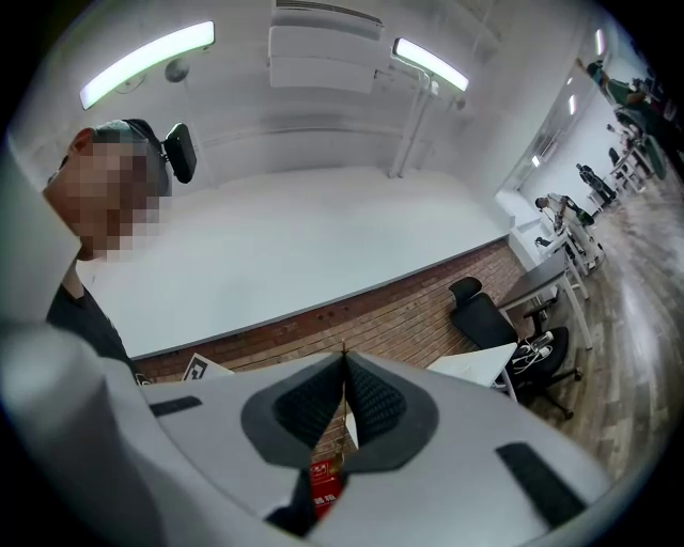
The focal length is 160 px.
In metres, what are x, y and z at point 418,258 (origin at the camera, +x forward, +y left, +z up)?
(1.318, -0.644, 0.122)

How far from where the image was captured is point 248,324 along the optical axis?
86.4cm

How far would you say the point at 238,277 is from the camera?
99.8 cm

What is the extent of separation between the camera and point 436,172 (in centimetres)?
255.4

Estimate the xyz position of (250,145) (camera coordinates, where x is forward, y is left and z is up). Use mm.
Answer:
(1321, 992, 1350)

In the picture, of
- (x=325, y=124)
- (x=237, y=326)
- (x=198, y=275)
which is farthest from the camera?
(x=325, y=124)

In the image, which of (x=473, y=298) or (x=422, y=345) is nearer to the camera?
(x=422, y=345)

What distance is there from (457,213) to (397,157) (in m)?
1.116

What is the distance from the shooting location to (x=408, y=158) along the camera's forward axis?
184.3 centimetres

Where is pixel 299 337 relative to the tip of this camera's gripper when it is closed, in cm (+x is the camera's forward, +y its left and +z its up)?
(90.0, 28.3, -37.7)

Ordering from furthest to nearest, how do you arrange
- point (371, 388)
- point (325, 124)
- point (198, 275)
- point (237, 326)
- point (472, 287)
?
point (325, 124)
point (472, 287)
point (198, 275)
point (237, 326)
point (371, 388)

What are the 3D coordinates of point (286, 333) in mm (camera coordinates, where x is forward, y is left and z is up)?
(1002, 376, -410)

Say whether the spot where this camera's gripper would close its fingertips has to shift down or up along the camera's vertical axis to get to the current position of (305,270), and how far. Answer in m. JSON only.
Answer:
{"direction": "up", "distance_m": 0.062}

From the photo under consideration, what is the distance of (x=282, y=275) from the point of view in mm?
1058

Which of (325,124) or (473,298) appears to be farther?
(325,124)

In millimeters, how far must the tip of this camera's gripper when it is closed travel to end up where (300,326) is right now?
1028

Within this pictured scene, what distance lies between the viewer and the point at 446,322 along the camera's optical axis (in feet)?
3.946

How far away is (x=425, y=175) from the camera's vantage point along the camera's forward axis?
2348 millimetres

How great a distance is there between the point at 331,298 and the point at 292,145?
5.824 feet

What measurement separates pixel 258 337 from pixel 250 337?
0.053 m

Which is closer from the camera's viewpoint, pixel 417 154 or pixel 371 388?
pixel 371 388

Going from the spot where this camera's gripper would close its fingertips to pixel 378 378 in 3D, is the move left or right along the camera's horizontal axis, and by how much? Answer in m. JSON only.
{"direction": "right", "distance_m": 0.025}

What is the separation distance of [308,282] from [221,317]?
605 mm

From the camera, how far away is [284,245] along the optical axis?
1.183 metres

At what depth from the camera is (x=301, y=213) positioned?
4.565 feet

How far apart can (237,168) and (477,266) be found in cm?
301.0

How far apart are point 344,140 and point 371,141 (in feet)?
1.359
